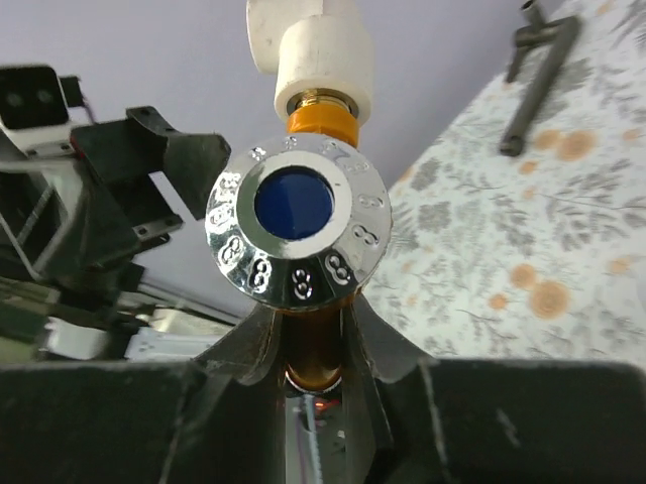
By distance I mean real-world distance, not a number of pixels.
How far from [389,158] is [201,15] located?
383mm

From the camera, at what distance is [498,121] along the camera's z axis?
0.55 meters

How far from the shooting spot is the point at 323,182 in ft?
0.29

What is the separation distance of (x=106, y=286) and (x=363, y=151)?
19.92 inches

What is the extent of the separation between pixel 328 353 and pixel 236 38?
0.58 meters

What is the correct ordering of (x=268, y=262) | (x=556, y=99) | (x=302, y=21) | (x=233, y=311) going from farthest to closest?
(x=233, y=311) > (x=556, y=99) > (x=302, y=21) > (x=268, y=262)

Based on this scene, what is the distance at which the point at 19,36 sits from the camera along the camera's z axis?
53.6 centimetres

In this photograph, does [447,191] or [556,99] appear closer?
[556,99]

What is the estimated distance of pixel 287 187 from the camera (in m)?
0.09

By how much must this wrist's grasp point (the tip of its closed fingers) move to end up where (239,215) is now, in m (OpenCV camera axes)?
(-0.016, -0.024, -0.064)

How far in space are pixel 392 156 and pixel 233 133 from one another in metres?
0.29

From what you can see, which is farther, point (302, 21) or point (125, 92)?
point (125, 92)

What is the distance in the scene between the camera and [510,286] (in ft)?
1.42

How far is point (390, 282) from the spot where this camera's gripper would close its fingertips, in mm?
466

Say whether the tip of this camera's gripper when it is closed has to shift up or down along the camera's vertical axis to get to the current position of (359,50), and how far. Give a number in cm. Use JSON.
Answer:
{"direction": "up", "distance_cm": 8.9}

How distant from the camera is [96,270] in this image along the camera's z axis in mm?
300

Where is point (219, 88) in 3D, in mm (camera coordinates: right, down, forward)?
(-159, -242, 614)

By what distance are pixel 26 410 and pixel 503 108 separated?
0.63 meters

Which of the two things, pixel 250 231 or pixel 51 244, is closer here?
pixel 250 231

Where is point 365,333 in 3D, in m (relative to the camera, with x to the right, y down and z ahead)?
(0.011, 0.021, 0.094)

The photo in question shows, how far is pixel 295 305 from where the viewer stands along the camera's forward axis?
0.269 ft

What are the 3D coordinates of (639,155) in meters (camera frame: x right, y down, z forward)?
(0.309, -0.085, 0.380)

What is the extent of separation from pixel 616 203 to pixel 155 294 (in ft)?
2.56

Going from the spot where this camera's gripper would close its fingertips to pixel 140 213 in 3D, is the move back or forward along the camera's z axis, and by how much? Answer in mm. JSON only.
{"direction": "forward", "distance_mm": 124}

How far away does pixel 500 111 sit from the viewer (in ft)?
1.84

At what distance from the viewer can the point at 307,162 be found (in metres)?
0.09

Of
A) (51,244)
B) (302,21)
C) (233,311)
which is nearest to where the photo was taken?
(302,21)
